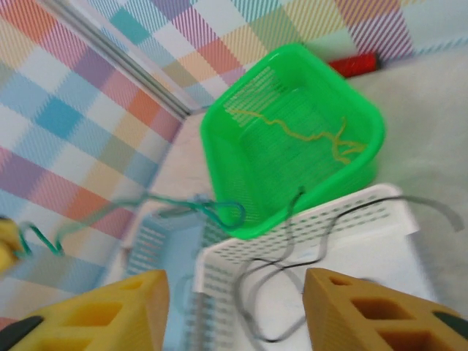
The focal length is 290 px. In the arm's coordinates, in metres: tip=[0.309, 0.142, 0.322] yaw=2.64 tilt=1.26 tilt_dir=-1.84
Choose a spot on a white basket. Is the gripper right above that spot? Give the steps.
White basket: pixel (387, 221)
Where the gripper would land: below the image
Gap right in the image ≈ 0.033 m
Gap up in the image ≈ 0.163 m
Image right, in the arm's axes = (cos(yaw), sin(yaw)) = (cos(2.64), sin(2.64)) = (-0.877, 0.481)
Image up, in the arm's axes = (-sin(yaw), cos(yaw)) = (-0.481, -0.877)
Move = gap right · image right + gap up · image up = 0.033 · (-0.877, 0.481) + 0.163 · (-0.481, -0.877) = (-0.107, -0.127) m
Goal = tip + move = (0.309, 0.142) + (-0.107, -0.127) = (0.202, 0.015) m
Length of the move = √((-0.107)² + (-0.127)²) = 0.166 m
Lined up (within 0.02 m)? 0.166 ≥ 0.02, so no
